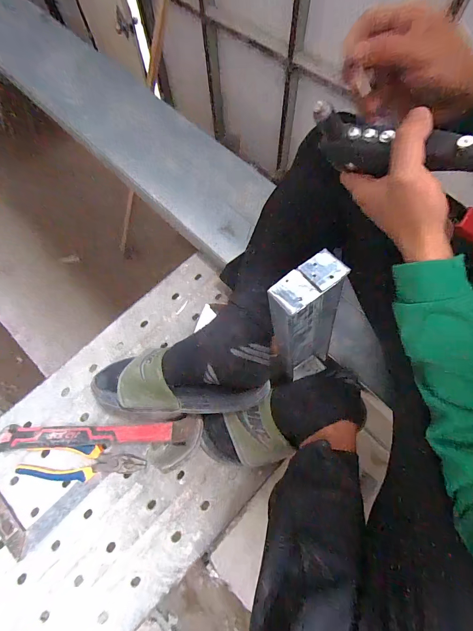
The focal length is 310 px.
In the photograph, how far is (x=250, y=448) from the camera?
0.457 m

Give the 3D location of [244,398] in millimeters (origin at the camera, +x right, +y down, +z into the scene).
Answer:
(11, 122, 451)

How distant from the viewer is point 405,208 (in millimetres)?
259

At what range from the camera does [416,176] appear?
24.7 cm

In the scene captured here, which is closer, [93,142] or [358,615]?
[358,615]

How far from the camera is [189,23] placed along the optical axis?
1771 millimetres

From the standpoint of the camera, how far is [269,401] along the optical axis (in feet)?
1.469

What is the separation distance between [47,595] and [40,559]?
0.048 metres

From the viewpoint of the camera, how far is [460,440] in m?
0.256

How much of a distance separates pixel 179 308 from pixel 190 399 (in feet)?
0.684

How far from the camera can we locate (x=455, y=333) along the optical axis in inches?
10.48

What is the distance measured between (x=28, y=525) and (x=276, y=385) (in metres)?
0.443

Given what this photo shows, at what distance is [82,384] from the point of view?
553mm

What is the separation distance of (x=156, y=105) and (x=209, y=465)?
0.767 meters

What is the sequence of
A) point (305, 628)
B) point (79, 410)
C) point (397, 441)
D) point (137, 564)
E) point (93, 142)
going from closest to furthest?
1. point (305, 628)
2. point (397, 441)
3. point (137, 564)
4. point (79, 410)
5. point (93, 142)

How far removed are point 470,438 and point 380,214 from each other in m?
0.204

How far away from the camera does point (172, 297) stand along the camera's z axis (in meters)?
0.608

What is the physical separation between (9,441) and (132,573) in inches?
10.92

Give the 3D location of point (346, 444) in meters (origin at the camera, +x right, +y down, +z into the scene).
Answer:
(0.137, 0.161, 0.383)

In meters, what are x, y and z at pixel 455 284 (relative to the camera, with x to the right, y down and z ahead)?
(0.189, -0.026, 0.264)

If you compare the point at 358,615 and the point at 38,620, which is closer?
the point at 358,615

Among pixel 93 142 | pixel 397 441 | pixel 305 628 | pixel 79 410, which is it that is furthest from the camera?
pixel 93 142

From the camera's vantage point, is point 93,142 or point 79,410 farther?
point 93,142
